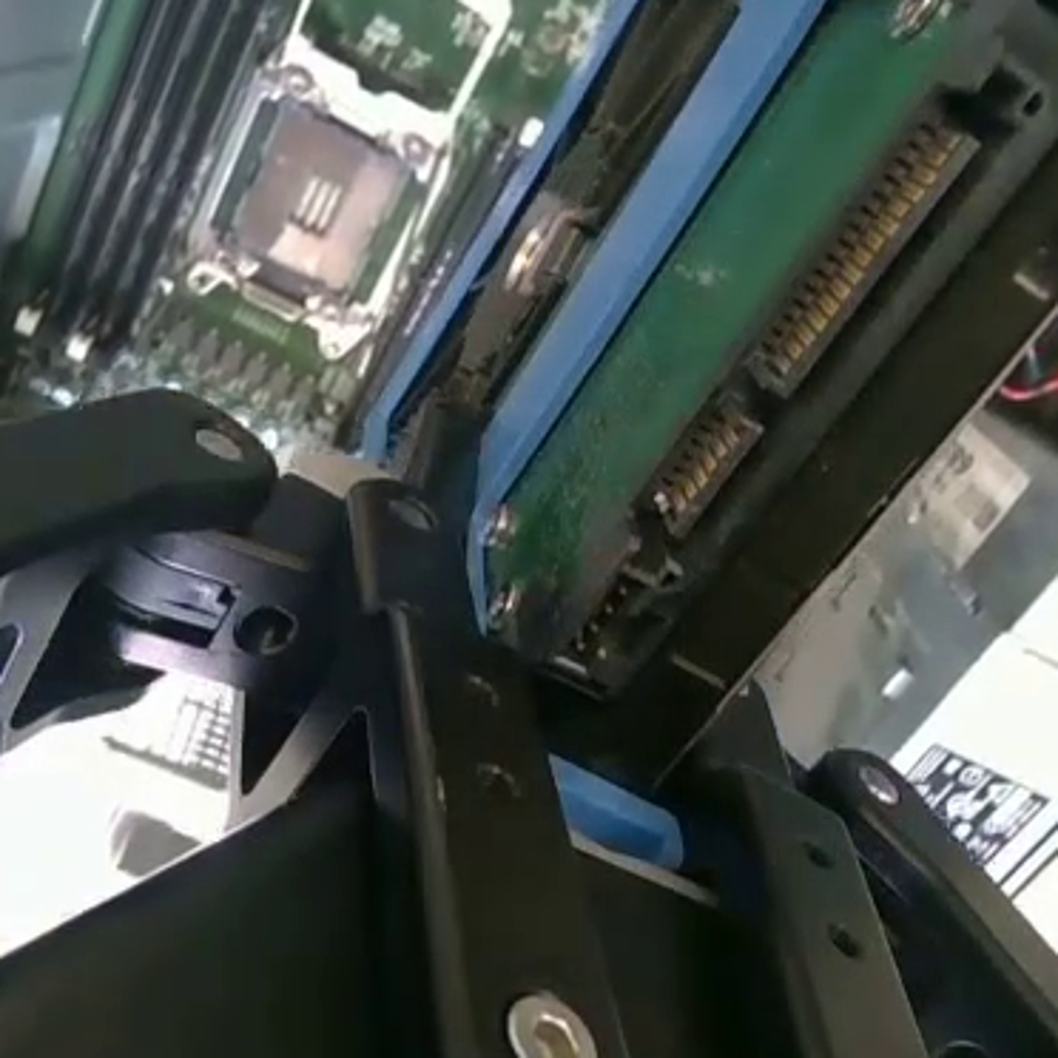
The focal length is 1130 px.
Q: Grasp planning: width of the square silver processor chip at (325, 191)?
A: 5.0 centimetres
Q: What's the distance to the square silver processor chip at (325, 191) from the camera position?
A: 42.5 centimetres
